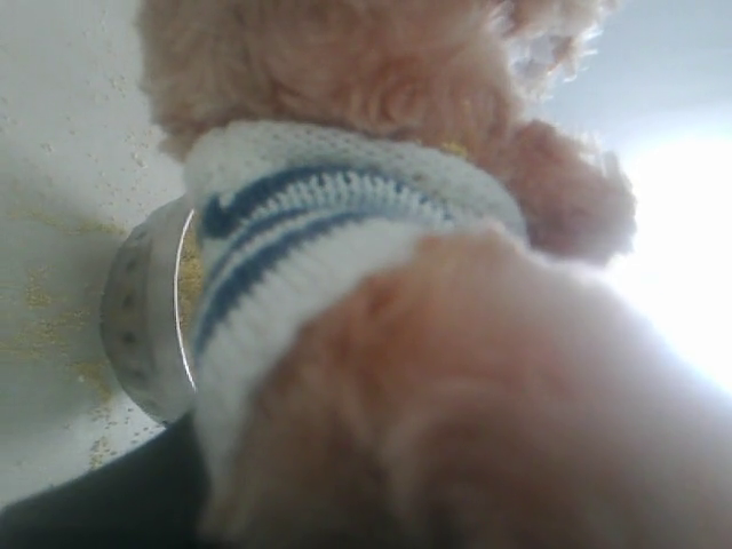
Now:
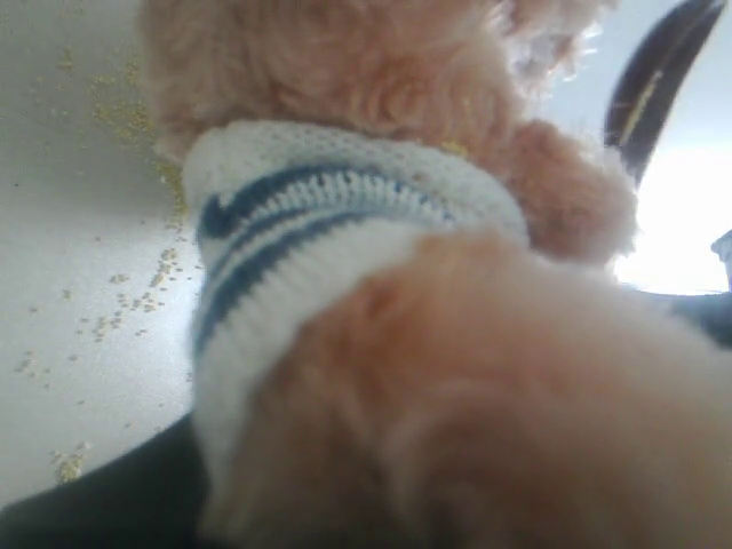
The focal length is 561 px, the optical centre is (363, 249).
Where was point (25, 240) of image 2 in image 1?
out of view
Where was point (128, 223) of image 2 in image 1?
[49, 435]
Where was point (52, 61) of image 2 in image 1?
out of view
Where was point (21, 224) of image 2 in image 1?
out of view
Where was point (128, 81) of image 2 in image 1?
[28, 307]
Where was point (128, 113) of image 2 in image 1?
[33, 335]
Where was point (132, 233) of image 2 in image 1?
[54, 442]
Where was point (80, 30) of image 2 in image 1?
out of view
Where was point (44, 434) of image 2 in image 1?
out of view
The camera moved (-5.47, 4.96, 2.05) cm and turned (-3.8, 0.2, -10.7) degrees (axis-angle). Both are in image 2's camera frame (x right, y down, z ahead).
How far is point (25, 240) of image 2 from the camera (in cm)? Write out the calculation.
Match in image 1: out of view, so can't triangulate
Depth by eye ~ 19.1 cm
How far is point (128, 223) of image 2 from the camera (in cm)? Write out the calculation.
Match in image 1: (49, 435)
Lens distortion: small
Corrected for the turn = (49, 435) rotated by (3.8, -0.2, 10.7) degrees = (26, 335)
Disparity in y = 335 - 223 = 112 px
Pixels from centre = 335 - 249 = 86 px
Depth = (focal length * move down - pixels from centre * move ahead) / disparity = (561 * 4.96 - 86 * 2.05) / 112 = (2782.56 - 176.3) / 112 = 2606.26 / 112 = 23.3 cm
